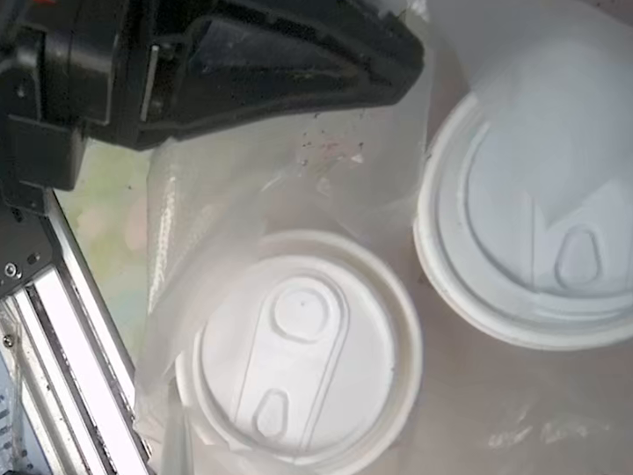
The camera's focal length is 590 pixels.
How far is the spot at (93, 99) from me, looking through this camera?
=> 13.5 cm or so.
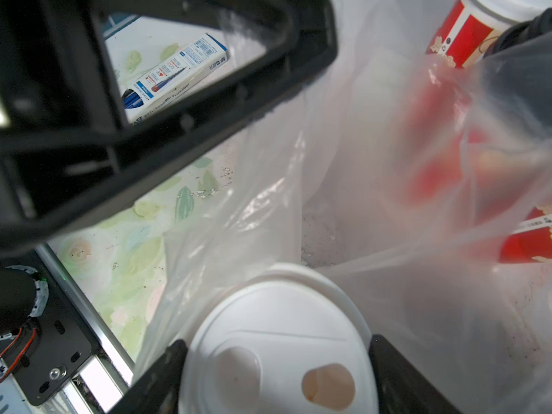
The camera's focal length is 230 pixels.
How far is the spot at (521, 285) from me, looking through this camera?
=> 27.1 cm or so.
